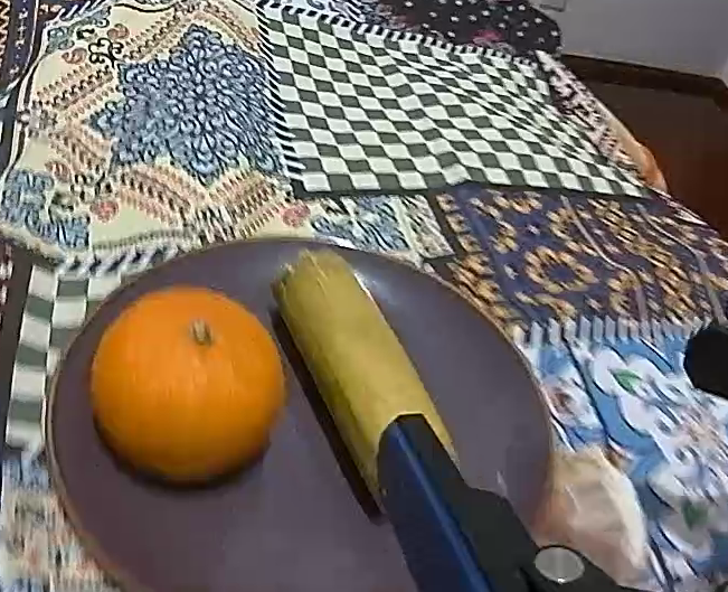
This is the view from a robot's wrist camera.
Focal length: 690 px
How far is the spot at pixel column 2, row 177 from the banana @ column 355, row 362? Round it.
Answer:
roughly 22cm
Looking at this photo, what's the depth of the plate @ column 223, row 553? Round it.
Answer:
roughly 22cm
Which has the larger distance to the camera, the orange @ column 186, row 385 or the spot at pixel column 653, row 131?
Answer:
the spot at pixel column 653, row 131
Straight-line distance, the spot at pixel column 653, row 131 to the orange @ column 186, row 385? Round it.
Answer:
roughly 197cm
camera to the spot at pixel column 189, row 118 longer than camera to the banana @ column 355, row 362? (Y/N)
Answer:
Y
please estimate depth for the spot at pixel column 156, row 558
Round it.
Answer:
roughly 20cm
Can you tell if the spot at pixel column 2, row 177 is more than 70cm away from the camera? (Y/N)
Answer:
N
